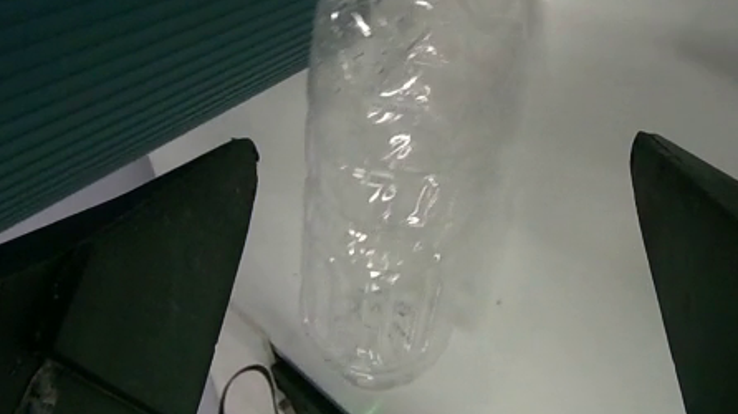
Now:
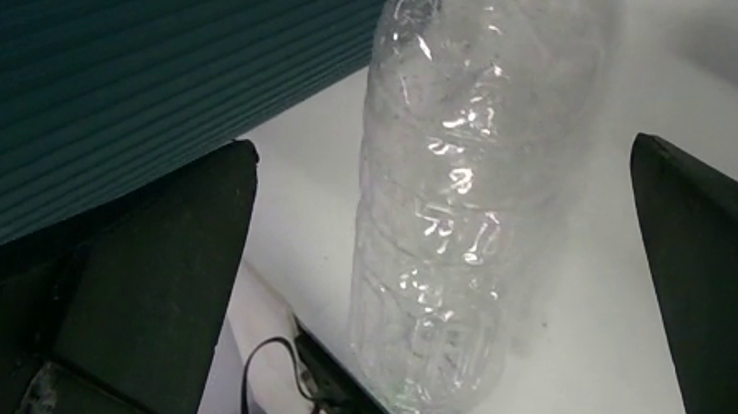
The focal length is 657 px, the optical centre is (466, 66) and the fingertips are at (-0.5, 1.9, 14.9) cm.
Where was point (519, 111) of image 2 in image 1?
[451, 79]
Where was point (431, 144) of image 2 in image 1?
[371, 114]
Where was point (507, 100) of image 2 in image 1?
[438, 69]
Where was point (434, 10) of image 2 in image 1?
out of view
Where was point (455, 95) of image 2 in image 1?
[392, 66]
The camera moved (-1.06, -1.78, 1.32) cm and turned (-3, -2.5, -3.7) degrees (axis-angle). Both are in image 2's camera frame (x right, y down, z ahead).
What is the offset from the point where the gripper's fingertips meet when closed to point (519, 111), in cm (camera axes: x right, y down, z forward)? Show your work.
In image 1: (451, 79)
Lens distortion: small
Without the rotation = (451, 79) rotated by (3, 2.5, 3.7) degrees = (480, 45)
Parallax in y = 45 − 111 = -66 px
Pixels from centre = 45 − 66 = -21 px
Depth = (focal length × move down − pixels from centre × move ahead) ÷ parallax = (657 × (-1.78) − (-21) × 1.32) ÷ (-66) = (-1169.46 − (-27.72)) ÷ (-66) = -1141.74 ÷ (-66) = 17.3 cm
Right of the camera = (x − centre x) × depth ÷ focal length = (519 − 466) × 17.3 ÷ 657 = 1.4 cm
Down from the camera = (y − centre y) × depth ÷ focal length = (111 − 66) × 17.3 ÷ 657 = 1.2 cm
From the fingertips = (right, down, depth) − fingertips = (1.4, 1.2, 17.3) − (-0.5, 1.9, 14.9) = (1.9, -0.7, 2.4) cm
Between the fingers? no
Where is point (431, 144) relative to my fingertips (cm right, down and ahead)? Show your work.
In image 1: (371, 114)
Lens distortion: small
Without the rotation = (371, 114) rotated by (3, 2.5, 3.7) degrees = (398, 74)
Parallax in y = 74 − 144 = -70 px
Pixels from centre = 74 − 66 = 8 px
Depth = (focal length × move down − pixels from centre × move ahead) ÷ parallax = (657 × (-1.78) − 8 × 1.32) ÷ (-70) = (-1169.46 − 10.56) ÷ (-70) = -1180.02 ÷ (-70) = 16.9 cm
Right of the camera = (x − centre x) × depth ÷ focal length = (431 − 466) × 16.9 ÷ 657 = -0.9 cm
Down from the camera = (y − centre y) × depth ÷ focal length = (144 − 66) × 16.9 ÷ 657 = 2.0 cm
From the fingertips = (right, down, depth) − fingertips = (-0.9, 2.0, 16.9) − (-0.5, 1.9, 14.9) = (-0.4, 0.1, 2.0) cm
Between the fingers? maybe
